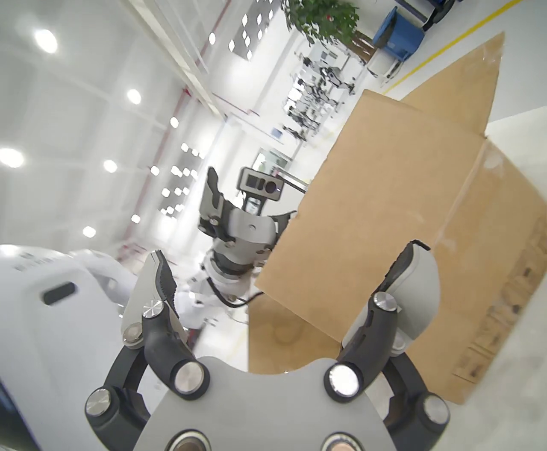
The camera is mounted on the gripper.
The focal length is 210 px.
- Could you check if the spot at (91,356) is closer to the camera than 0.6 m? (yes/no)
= Yes
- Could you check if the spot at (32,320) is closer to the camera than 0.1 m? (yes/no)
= No
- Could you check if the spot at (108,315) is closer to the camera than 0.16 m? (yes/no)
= No
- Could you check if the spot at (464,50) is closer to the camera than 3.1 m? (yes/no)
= Yes
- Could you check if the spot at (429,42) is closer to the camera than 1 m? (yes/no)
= No
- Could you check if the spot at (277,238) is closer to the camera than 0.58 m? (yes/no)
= Yes
